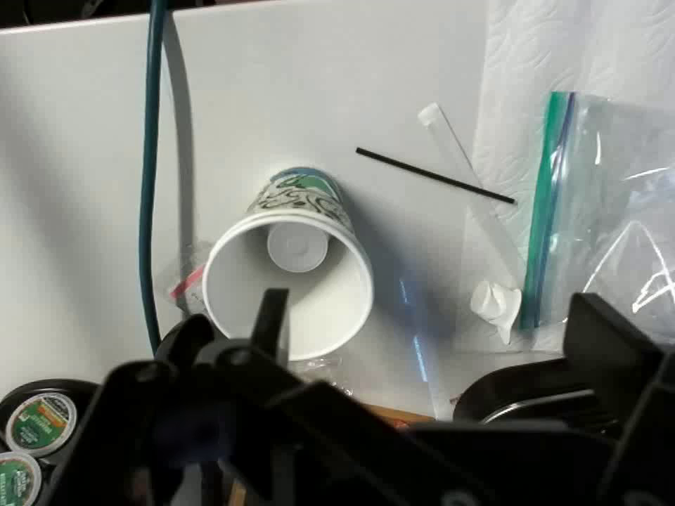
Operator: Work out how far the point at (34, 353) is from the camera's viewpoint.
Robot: 44.6 centimetres.
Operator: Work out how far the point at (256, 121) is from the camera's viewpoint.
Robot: 35.1 centimetres.
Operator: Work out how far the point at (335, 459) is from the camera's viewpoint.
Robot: 8.0 centimetres.
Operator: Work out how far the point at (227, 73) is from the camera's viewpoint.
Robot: 33.6 centimetres.
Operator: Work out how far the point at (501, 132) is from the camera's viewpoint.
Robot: 35.3 centimetres.
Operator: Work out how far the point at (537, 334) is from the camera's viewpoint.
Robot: 42.2 centimetres.
